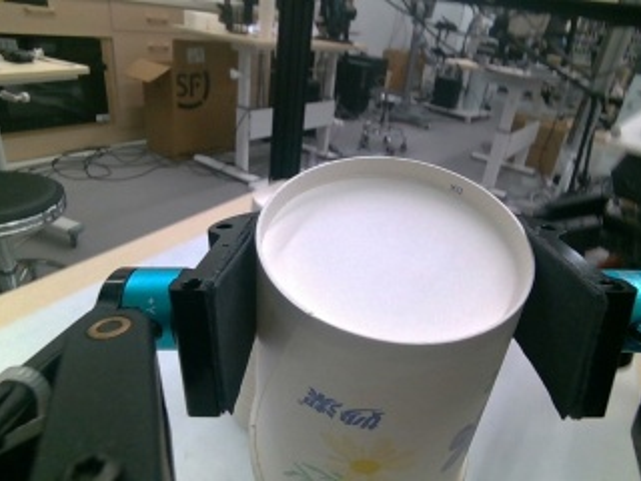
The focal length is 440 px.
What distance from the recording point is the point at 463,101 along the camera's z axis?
421.3 centimetres

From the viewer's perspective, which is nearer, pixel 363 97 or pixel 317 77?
pixel 317 77

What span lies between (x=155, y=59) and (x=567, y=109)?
220.5 centimetres

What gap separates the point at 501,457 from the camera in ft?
1.033

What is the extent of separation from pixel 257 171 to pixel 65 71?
1224mm

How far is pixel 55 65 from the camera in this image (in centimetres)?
141.7

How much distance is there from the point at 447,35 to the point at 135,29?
295.4 cm

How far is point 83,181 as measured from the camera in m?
2.184

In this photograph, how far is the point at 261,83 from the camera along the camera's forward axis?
7.588 feet

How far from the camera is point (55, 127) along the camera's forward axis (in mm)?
2409

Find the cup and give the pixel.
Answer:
(389, 331)

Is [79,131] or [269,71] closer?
[269,71]

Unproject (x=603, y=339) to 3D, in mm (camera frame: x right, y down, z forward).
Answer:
(46, 16, 68)

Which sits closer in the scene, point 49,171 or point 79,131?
point 49,171

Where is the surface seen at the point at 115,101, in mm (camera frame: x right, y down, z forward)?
(-1185, -806, 2571)

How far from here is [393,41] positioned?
4.164 meters

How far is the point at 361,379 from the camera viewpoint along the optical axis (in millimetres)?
69

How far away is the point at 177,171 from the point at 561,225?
7.893ft
